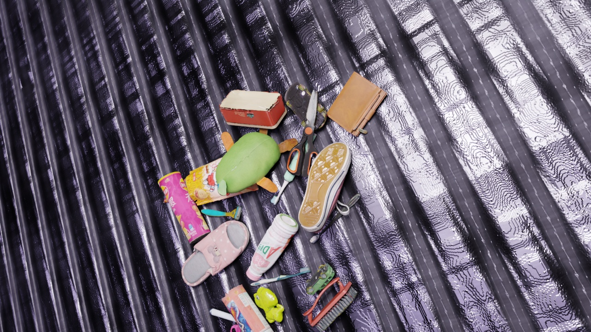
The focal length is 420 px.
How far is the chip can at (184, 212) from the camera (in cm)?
125.5
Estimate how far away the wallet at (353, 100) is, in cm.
105.1
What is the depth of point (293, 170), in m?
1.12
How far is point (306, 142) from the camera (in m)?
1.07
